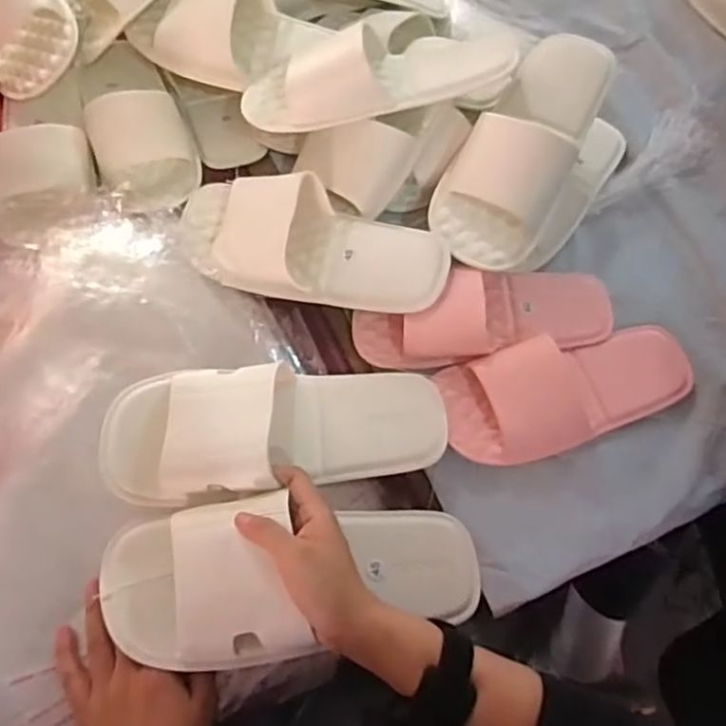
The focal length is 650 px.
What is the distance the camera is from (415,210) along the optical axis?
2.104 ft

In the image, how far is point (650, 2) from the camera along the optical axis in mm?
776

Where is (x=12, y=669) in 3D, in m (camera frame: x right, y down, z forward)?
(-0.245, 0.214, 0.458)

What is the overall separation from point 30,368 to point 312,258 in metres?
0.256

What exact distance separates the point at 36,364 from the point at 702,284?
59.8 cm

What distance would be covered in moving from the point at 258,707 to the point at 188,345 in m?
0.289

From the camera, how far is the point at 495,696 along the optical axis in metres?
0.408

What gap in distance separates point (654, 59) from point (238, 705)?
2.500 ft

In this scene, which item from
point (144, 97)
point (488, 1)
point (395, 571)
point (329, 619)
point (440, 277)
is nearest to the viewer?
point (329, 619)

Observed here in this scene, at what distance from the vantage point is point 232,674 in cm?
47.9

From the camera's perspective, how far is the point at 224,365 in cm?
56.2

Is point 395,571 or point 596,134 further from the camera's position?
point 596,134

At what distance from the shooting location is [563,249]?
642 mm

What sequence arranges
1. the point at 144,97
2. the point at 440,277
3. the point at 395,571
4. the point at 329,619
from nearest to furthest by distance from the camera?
the point at 329,619 < the point at 395,571 < the point at 440,277 < the point at 144,97

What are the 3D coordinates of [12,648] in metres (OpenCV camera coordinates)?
(-0.248, 0.202, 0.463)

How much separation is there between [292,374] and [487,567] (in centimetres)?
22.4

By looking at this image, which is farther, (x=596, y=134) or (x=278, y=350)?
(x=596, y=134)

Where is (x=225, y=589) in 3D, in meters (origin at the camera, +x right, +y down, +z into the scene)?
(-0.092, 0.152, 0.440)

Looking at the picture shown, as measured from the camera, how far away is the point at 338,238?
0.599m

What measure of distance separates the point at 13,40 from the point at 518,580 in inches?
27.14

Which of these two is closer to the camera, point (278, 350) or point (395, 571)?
point (395, 571)

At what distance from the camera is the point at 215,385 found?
511 millimetres

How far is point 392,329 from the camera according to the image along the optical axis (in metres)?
0.593
